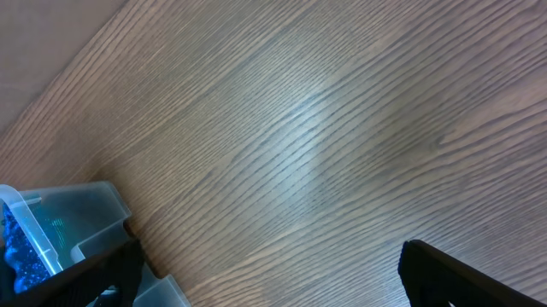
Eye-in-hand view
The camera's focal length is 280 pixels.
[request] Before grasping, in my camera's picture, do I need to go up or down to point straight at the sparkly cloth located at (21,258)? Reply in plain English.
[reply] In this camera frame, the fingers aim at the sparkly cloth located at (21,258) once they move down.
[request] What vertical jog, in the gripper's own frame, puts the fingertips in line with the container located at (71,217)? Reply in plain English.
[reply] For the arm to point straight at the container located at (71,217), its up/down shift in the end effector's frame is 13.8 cm down.
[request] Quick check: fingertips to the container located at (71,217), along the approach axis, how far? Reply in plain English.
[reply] Along the gripper's pointing direction, the container located at (71,217) lies ahead of the fingertips by 19.4 cm.
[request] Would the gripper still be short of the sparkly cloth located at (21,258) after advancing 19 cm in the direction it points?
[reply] No.
